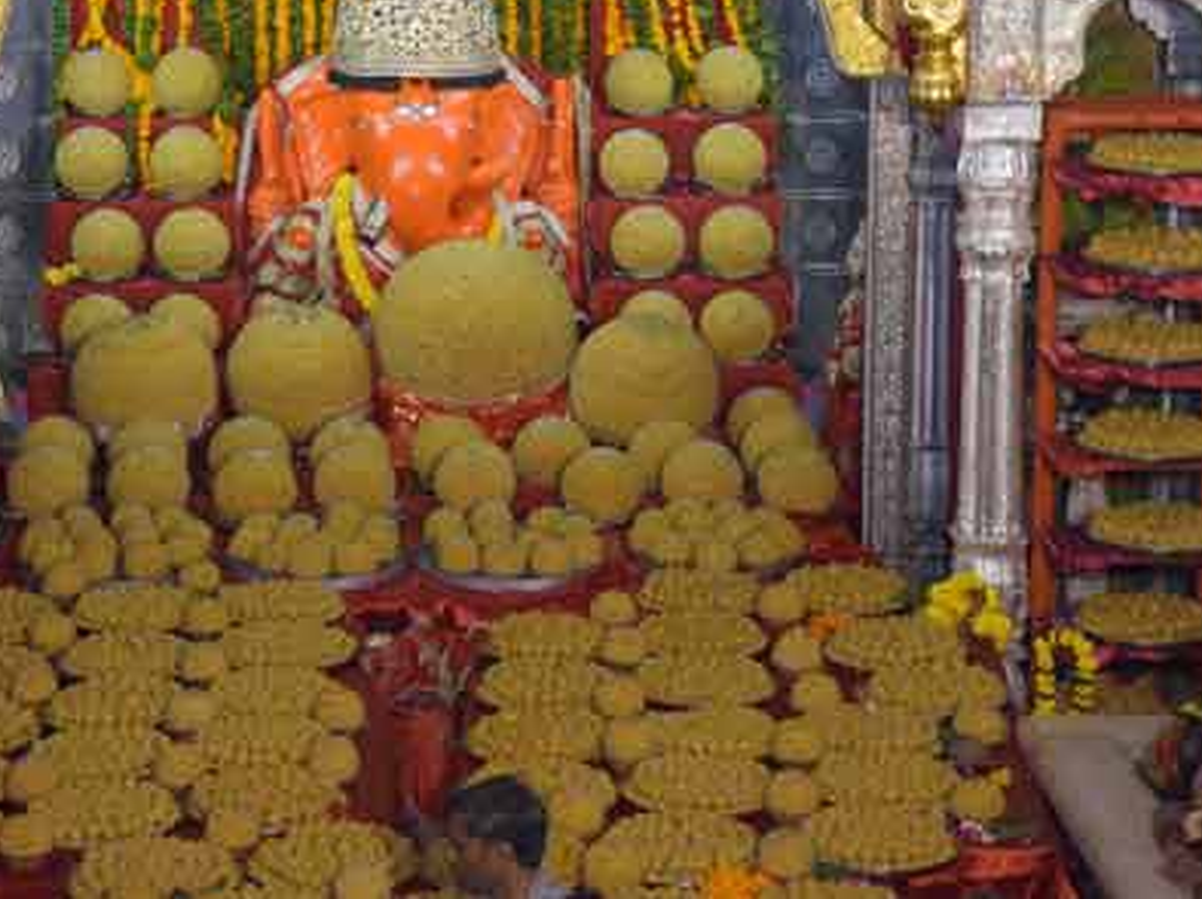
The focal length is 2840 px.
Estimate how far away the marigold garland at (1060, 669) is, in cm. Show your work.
Edge pixels: (1065, 623), (1065, 713)
Physical size ≈ 24.9 cm
Size in pixels = 713 - 623 = 90 px
Depth = focal length * physical size / size in pixels = 2840 * 24.9 / 90 = 785.7 cm
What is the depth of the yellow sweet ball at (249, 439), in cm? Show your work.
Edge pixels: (206, 457), (290, 441)
Physical size ≈ 26.3 cm
Size in pixels = sqrt((290 - 206)^2 + (457 - 441)^2) = 86 px
Depth = focal length * physical size / size in pixels = 2840 * 26.3 / 86 = 868.5 cm
